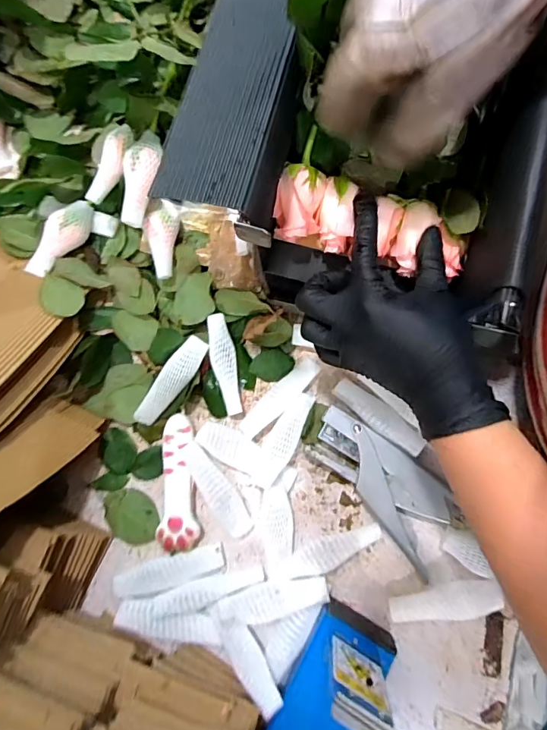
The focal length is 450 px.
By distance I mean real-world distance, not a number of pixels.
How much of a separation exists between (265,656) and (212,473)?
0.146m

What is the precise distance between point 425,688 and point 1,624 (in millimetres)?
319

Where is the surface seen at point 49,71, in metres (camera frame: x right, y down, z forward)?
(-0.239, -0.319, 0.472)

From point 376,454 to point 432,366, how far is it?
5.59 inches

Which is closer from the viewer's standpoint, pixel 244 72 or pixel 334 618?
pixel 244 72

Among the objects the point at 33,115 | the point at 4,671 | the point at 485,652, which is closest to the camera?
the point at 4,671

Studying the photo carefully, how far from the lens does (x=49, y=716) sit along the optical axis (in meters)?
0.313

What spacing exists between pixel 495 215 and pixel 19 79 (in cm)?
50.3

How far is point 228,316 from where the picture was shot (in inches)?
16.93

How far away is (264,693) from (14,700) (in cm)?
16.7

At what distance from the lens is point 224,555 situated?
0.416 metres

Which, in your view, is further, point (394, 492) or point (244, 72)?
point (394, 492)

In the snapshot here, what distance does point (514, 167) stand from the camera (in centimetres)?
25.5

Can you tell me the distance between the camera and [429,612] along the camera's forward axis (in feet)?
1.265

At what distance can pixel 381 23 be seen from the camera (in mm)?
188

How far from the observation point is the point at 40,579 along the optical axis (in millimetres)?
370

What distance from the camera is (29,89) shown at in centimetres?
46.6

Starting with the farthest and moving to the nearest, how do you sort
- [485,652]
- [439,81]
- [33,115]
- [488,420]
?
[33,115]
[485,652]
[488,420]
[439,81]

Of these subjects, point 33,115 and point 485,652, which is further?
point 33,115

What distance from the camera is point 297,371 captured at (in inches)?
16.68

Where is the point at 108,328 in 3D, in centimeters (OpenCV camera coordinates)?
(-15.0, -3.8, 43.4)

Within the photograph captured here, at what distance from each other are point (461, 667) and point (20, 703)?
0.314 meters

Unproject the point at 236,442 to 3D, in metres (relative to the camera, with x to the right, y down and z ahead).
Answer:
(-0.030, 0.063, 0.414)
